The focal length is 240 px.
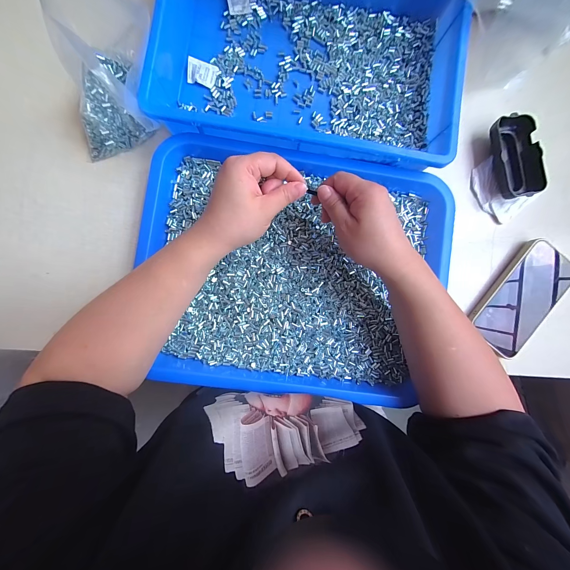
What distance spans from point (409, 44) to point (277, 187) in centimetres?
32.0

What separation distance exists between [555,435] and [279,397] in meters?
1.188

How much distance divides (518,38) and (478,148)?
4.85 inches

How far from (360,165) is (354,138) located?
0.130ft

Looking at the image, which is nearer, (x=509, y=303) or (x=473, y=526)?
(x=473, y=526)

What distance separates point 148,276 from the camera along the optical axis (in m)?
0.228

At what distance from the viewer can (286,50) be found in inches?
13.26

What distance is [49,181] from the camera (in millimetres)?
316

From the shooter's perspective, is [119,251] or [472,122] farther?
[472,122]

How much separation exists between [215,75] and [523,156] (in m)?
0.440

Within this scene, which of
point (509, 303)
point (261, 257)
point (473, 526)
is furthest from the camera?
point (509, 303)

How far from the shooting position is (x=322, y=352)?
0.318 m

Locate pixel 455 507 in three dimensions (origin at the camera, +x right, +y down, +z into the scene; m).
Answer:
(0.128, 0.167, 0.182)

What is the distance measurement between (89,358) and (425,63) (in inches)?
21.25

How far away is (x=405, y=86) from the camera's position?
1.106 feet

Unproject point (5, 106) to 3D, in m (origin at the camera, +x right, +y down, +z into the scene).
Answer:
(-0.354, -0.226, 0.307)

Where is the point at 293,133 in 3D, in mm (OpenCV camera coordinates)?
(11, -207, 332)

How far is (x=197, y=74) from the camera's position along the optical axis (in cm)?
32.3

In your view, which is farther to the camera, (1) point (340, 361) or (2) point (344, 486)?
(1) point (340, 361)

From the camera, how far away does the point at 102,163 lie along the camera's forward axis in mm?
322

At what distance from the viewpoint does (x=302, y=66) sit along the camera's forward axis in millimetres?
336

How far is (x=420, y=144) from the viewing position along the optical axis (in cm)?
32.4

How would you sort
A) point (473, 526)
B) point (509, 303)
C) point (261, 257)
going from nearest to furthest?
point (473, 526) → point (261, 257) → point (509, 303)
